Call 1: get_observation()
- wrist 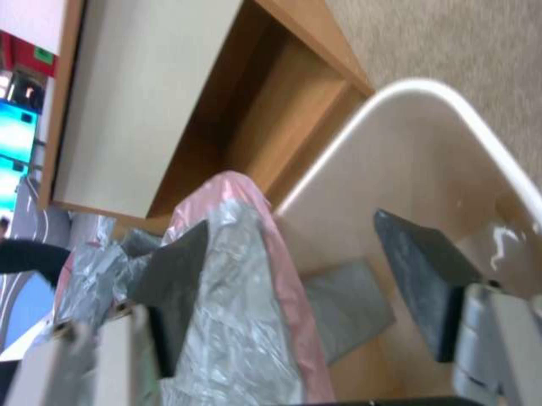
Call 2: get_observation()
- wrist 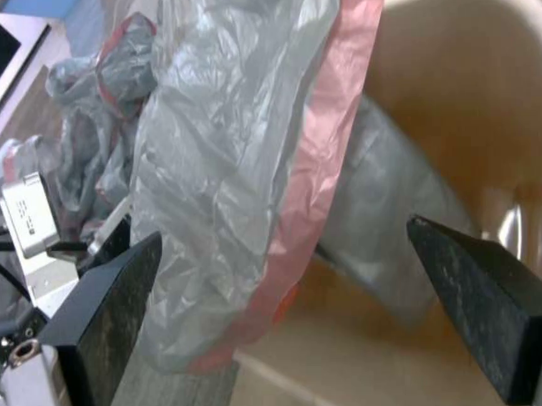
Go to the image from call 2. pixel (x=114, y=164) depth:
832 mm.
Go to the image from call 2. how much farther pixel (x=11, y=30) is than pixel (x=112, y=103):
3686 mm.
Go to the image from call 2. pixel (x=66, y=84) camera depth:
955 mm.
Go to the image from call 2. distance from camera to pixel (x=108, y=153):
891 mm.
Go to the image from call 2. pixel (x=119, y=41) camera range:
916 mm.
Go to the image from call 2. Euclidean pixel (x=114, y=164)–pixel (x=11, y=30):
5545 mm.
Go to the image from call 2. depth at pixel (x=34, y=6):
4469 mm.
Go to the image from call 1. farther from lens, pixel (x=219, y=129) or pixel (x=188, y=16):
Pixel (x=219, y=129).
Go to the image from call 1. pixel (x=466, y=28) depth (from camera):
405 mm.
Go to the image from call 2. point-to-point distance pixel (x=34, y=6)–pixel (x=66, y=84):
4975 mm.
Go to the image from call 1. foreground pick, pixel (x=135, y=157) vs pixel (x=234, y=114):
Pixel (x=135, y=157).
